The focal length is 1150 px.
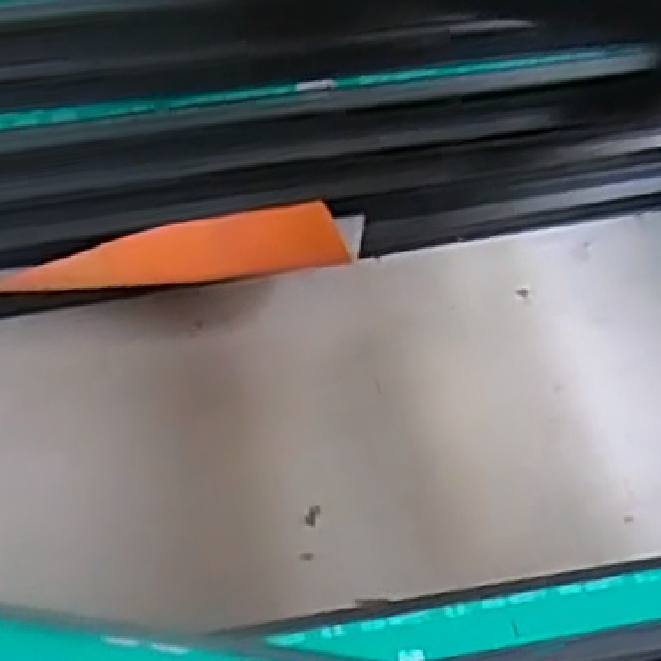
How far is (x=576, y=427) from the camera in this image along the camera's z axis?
1.05 meters

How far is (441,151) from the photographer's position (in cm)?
105.0

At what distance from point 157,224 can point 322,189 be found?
0.15 metres

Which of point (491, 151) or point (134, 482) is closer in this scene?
point (134, 482)

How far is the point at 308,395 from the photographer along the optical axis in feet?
3.39

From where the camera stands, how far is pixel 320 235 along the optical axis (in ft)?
3.39

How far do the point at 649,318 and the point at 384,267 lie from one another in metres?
0.27

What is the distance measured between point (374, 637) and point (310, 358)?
0.56 meters

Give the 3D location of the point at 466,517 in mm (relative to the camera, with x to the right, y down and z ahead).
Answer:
(115, 157, 985)

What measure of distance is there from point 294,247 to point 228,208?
0.227 feet

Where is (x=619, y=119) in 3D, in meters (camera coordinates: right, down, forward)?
(0.268, -0.195, 1.047)

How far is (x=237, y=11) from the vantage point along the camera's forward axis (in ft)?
3.15

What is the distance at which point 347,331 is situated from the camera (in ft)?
3.51

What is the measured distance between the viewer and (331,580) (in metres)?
0.95

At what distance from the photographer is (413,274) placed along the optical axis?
1.12m

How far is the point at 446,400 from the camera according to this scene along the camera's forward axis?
3.435 ft

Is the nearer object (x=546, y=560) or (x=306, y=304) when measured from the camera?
(x=546, y=560)

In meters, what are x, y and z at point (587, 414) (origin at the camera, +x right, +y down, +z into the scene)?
(0.235, 0.077, 1.061)

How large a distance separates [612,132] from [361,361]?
1.043 feet

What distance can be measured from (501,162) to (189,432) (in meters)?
0.38

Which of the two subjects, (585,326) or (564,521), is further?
(585,326)
